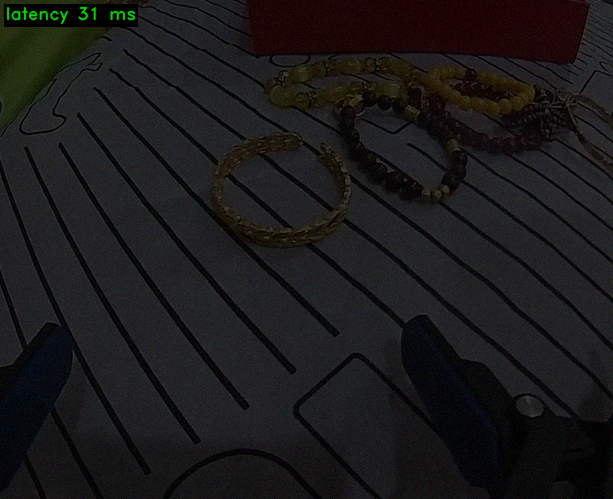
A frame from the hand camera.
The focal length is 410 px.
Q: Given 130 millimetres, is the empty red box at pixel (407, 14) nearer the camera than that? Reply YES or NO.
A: NO.
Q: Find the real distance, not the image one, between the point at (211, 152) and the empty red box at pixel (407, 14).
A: About 147 millimetres.
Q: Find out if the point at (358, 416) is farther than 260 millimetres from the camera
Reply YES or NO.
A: NO.
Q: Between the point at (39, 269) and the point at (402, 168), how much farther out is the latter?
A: About 34 millimetres.
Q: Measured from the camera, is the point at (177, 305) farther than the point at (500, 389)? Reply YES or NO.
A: YES.
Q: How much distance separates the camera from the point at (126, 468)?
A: About 105 millimetres.
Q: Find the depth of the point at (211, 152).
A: About 186 millimetres.
